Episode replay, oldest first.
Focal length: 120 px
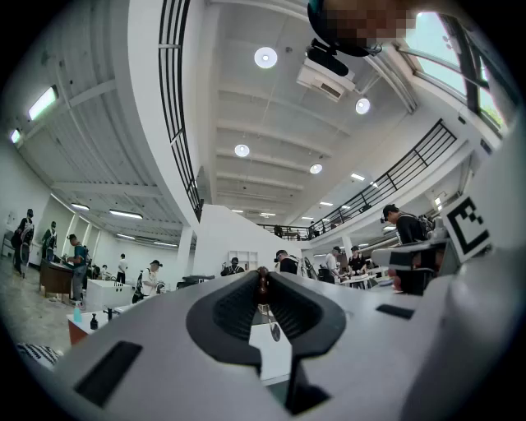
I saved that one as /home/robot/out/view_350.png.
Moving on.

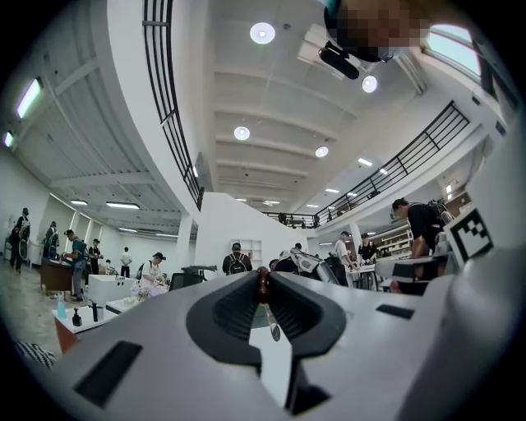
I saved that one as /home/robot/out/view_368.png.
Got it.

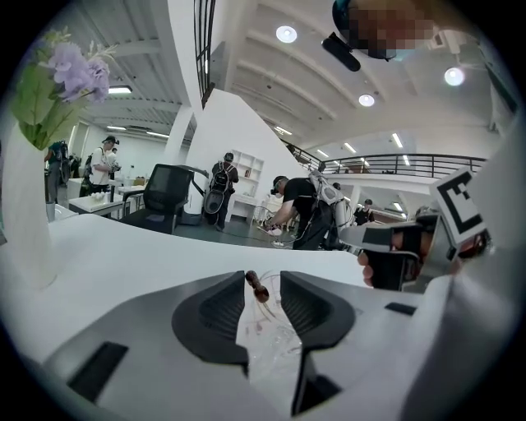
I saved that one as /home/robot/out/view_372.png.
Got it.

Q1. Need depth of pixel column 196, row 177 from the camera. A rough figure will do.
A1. It's 2.1 m away.

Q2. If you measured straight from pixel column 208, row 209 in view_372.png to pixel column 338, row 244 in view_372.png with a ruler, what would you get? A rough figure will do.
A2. Best guess: 2.7 m.

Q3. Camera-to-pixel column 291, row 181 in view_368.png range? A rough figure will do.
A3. 8.4 m.

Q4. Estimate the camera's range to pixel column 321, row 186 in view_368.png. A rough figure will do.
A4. The depth is 7.1 m.

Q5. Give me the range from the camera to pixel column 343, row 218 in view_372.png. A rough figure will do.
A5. About 1.1 m from the camera.

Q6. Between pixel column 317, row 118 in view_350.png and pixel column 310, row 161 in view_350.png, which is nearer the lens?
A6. Pixel column 317, row 118 in view_350.png.

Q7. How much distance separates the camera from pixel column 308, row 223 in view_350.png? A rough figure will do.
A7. It's roughly 11.1 m from the lens.

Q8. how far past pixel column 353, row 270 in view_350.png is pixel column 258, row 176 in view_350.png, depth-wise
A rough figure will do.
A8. It's 4.6 m deeper.

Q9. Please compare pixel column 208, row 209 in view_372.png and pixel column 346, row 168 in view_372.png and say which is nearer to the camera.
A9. Pixel column 208, row 209 in view_372.png sits closer.

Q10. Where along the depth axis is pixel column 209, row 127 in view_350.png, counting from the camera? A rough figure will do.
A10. Around 3.7 m.

